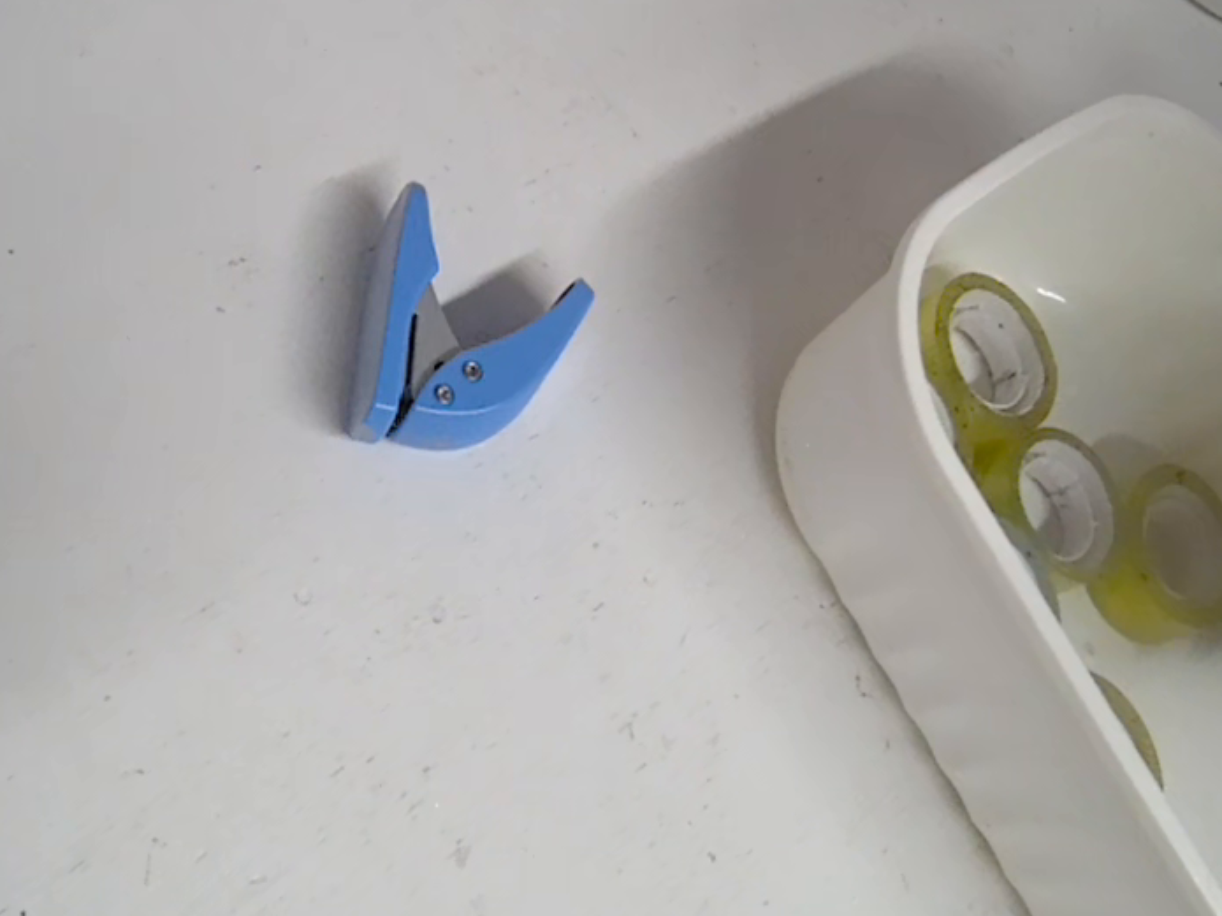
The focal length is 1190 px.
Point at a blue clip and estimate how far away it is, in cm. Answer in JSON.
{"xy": [440, 387], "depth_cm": 26.3}
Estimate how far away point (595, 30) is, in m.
0.342
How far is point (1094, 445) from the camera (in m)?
0.366
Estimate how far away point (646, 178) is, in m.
0.333
